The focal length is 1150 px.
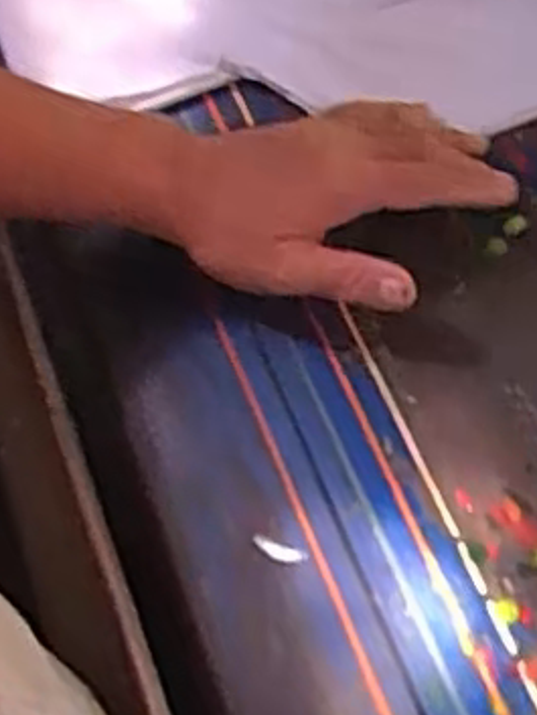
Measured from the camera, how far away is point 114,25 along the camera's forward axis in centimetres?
69.4

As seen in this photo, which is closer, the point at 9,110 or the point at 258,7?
the point at 9,110

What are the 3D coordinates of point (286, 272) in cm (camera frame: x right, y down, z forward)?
(0.9, -4.2, 56.3)

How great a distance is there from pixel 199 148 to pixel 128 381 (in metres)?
0.12

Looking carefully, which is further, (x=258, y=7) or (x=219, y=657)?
(x=258, y=7)

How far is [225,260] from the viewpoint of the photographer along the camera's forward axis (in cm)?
56.6

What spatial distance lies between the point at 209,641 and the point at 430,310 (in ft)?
0.63

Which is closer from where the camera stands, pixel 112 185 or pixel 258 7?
pixel 112 185

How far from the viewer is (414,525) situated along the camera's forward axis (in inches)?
21.90

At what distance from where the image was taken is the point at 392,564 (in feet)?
1.81

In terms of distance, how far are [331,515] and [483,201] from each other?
0.573 feet

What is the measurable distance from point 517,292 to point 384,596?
172mm

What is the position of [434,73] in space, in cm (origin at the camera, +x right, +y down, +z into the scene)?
(9.5, -16.3, 64.7)

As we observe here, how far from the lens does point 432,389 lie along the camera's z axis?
1.904ft

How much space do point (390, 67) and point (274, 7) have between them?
0.285 feet

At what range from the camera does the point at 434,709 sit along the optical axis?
1.713ft

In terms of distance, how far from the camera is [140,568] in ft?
1.89

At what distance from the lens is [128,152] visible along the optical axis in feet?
1.84

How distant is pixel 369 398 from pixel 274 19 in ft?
0.81

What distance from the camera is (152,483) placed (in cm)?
58.5

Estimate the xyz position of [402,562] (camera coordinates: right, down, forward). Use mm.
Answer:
(63, 95, 551)
